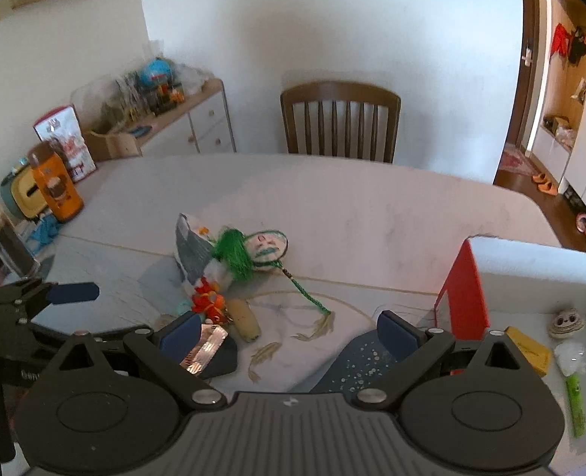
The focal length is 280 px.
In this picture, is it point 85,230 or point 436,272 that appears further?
point 85,230

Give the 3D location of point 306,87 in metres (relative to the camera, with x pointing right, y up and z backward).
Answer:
(0.050, 0.559, -0.942)

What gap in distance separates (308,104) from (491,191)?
78.0 cm

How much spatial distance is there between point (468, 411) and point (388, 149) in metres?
1.101

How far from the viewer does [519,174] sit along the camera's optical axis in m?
1.826

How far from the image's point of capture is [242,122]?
1.228 meters

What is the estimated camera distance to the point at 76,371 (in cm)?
5.0

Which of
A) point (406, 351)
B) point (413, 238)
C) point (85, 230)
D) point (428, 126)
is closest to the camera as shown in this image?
point (406, 351)

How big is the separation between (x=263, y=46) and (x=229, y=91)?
26.8 cm

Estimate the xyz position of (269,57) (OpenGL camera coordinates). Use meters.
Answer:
(-0.094, 0.746, -0.991)

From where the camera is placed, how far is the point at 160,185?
1.774 ft

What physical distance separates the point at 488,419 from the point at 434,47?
47.04 inches

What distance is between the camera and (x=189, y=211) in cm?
46.1

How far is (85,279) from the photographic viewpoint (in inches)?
14.31

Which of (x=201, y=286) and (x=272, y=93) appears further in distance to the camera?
(x=272, y=93)

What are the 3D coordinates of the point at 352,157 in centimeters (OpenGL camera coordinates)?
(24.6, 33.8, -112.7)

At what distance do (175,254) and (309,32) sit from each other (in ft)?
3.293

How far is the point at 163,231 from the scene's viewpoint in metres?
0.428

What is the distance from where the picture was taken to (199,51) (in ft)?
3.294

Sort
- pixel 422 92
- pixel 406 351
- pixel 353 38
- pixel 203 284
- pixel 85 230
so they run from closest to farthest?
pixel 406 351 → pixel 203 284 → pixel 85 230 → pixel 353 38 → pixel 422 92

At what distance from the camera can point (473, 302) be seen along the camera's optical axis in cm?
18.5

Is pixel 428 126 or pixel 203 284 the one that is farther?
pixel 428 126

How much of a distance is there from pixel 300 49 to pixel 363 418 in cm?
119.6
